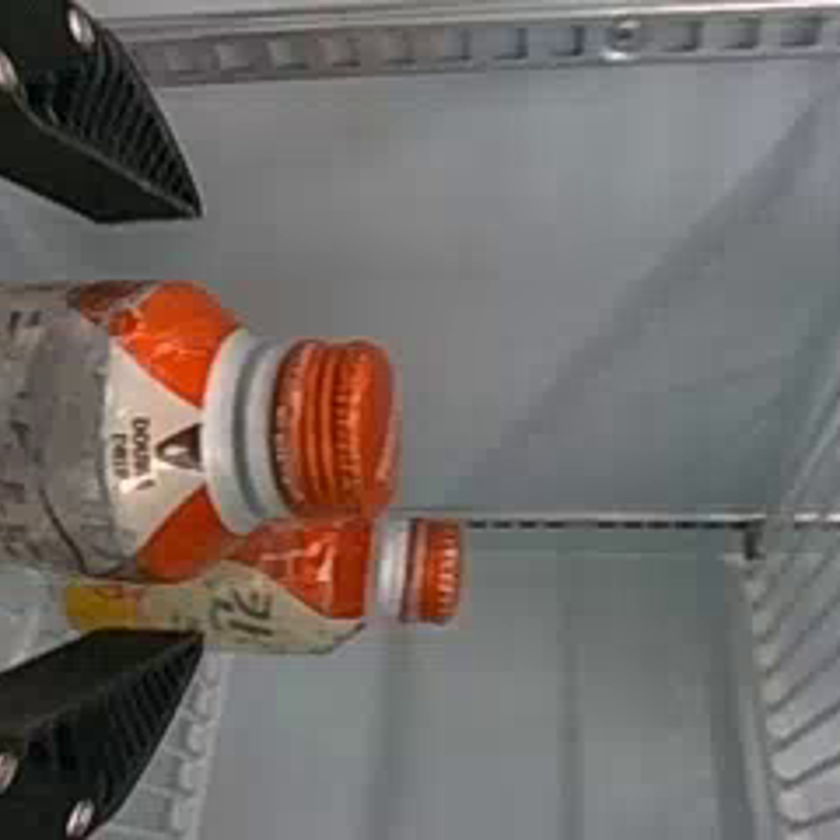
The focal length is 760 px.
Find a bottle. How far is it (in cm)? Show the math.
Position in the image: (327, 575)
Edge pixels: (64, 588), (460, 588)
Size in pixels = 460 - 64 = 396 px
Real size ≈ 12.7 cm
Distance = focal length × real size / size in pixels = 760 × 12.7 / 396 = 24.4 cm
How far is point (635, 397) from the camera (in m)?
0.317
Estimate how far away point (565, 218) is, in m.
0.238
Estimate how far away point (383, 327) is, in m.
0.286
